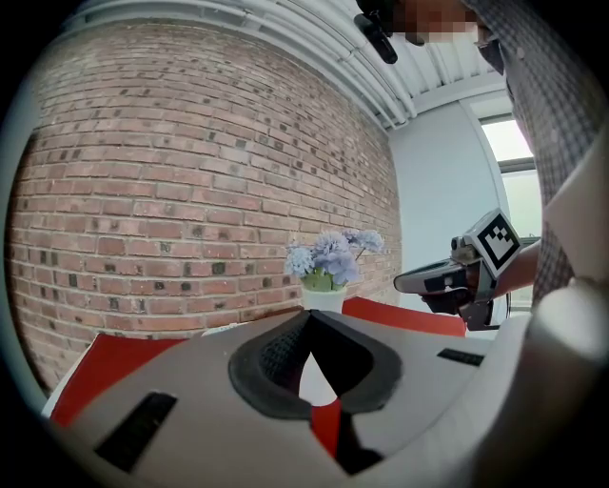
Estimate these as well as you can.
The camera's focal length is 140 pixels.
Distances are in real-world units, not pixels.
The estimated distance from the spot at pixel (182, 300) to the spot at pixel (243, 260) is 238 millimeters.
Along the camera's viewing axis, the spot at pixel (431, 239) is 1216 millimeters out.
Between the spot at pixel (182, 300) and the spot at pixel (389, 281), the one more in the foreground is the spot at pixel (182, 300).
